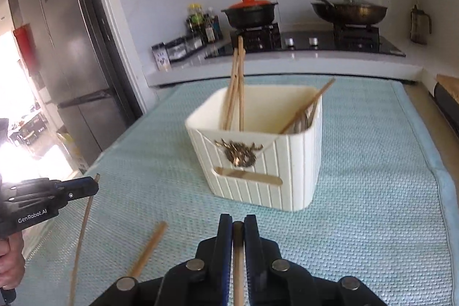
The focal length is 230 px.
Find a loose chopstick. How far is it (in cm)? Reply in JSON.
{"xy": [148, 249], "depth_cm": 28.8}
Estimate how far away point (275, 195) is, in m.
0.280
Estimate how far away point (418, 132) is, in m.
0.352
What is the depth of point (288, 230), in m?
0.276
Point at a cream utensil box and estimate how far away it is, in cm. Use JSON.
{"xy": [262, 174], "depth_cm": 26.5}
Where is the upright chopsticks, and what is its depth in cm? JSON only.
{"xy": [236, 89], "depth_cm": 33.9}
